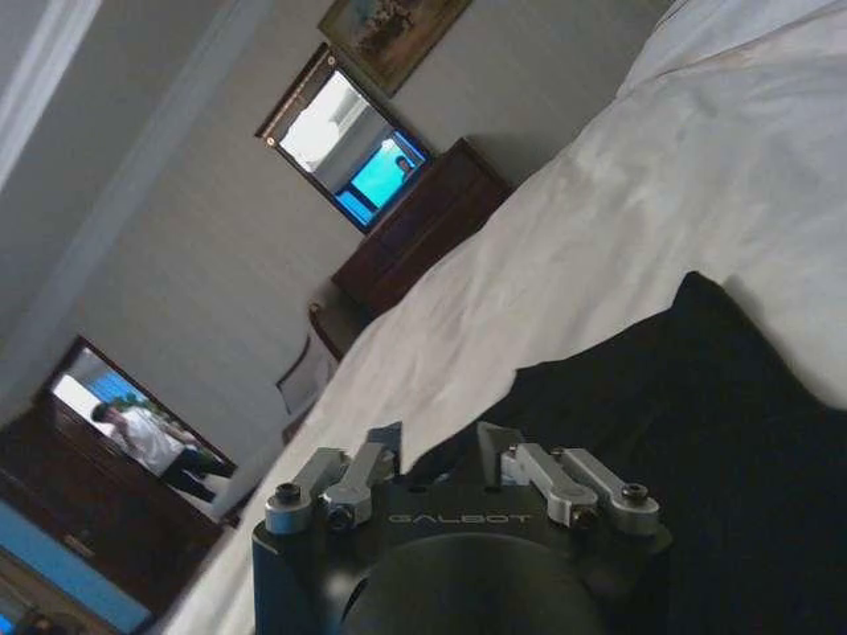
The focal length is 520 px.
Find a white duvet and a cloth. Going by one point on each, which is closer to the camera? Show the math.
White duvet: at (710, 171), depth ~ 47.2 cm
Cloth: at (156, 449), depth ~ 459.5 cm
Depths: 47.2 < 459.5
Answer: white duvet
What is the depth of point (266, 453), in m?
3.494
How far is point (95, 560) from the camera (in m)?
4.042
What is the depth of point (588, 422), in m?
0.345
